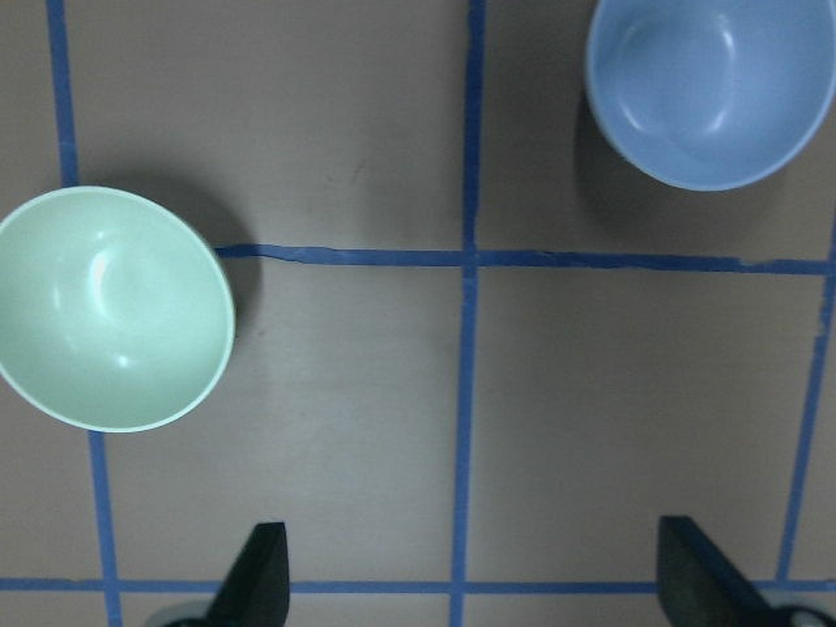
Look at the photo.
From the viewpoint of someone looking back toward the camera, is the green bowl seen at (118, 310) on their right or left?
right
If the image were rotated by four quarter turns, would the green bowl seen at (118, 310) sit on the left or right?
left
